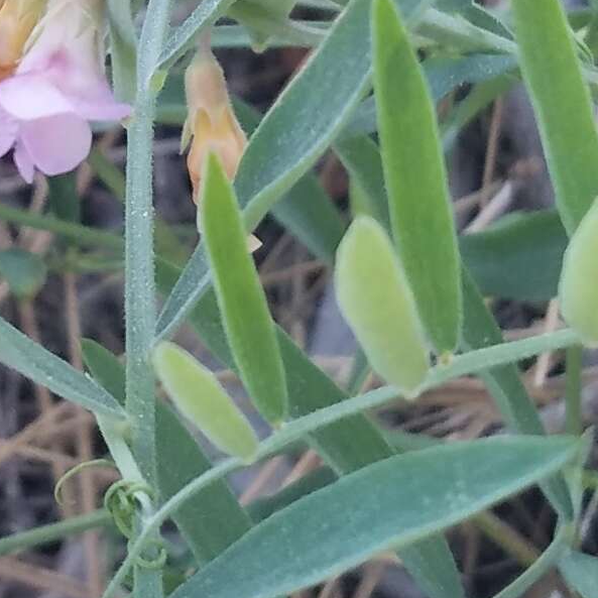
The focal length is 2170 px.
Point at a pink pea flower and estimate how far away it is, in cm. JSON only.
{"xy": [57, 81], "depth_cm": 17.2}
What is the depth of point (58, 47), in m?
0.17
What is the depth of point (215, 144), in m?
0.18
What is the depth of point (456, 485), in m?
0.15
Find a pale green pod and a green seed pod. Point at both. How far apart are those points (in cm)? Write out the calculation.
Pale green pod: at (381, 306), depth ~ 14.8 cm
Green seed pod: at (414, 177), depth ~ 15.6 cm
Gap in the image plane ~ 1.0 cm
Depth gap = 15.6 - 14.8 = 0.8 cm
Straight-line distance = sqrt(gap in the image plane**2 + depth gap**2) = sqrt(1.0**2 + 0.8**2) = 1.3 cm
